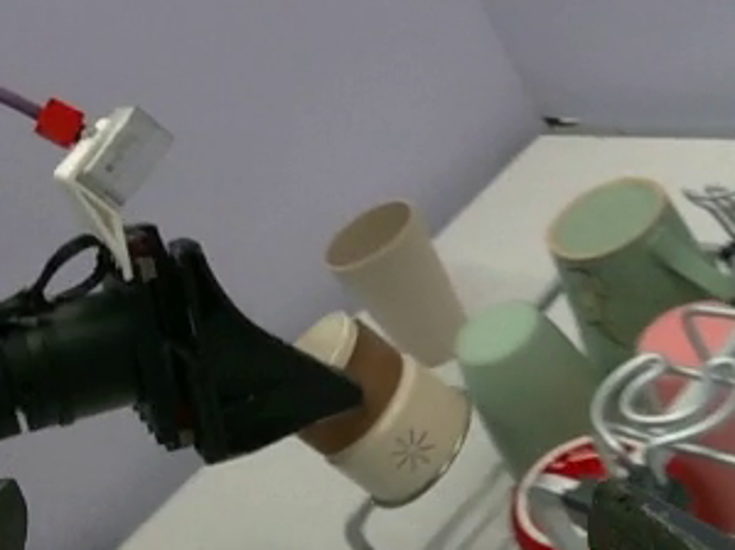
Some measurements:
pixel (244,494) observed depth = 0.830 metres
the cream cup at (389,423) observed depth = 0.467 metres
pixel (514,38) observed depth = 1.057 metres
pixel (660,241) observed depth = 0.545 metres
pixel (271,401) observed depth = 0.432 metres
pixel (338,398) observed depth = 0.447 metres
